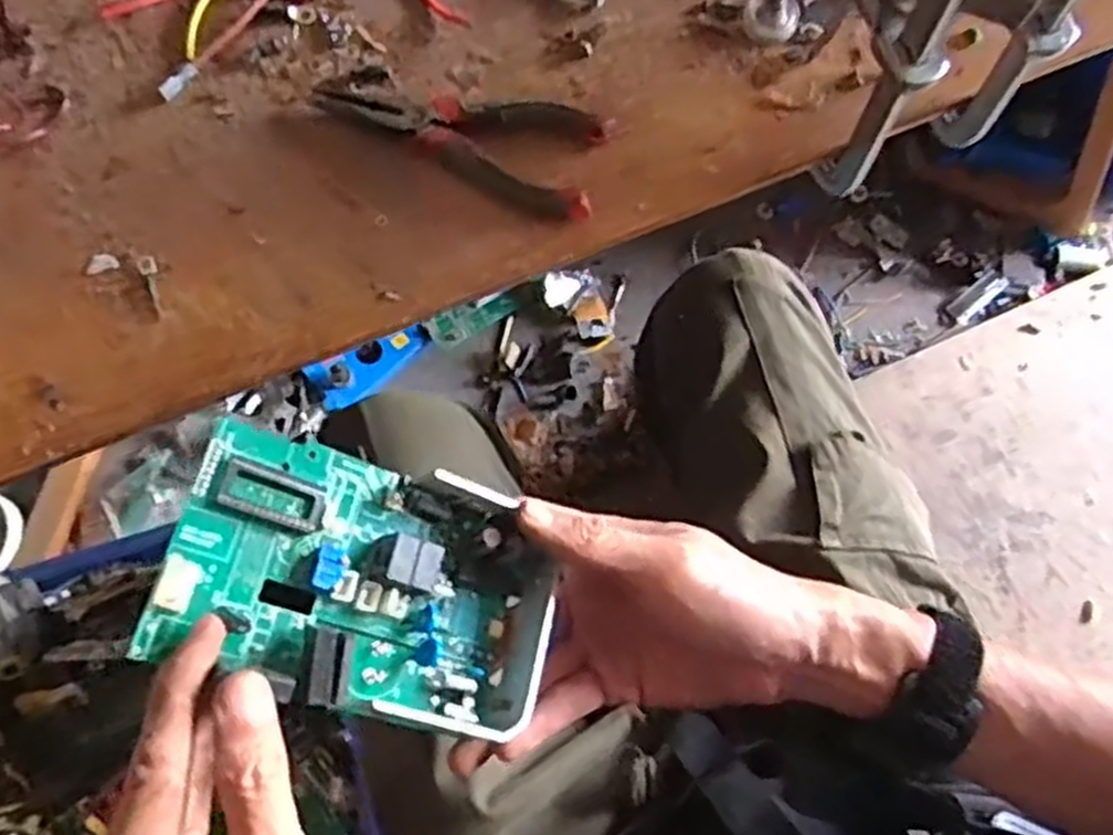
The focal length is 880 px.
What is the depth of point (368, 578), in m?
0.309
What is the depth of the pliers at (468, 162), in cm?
44.7
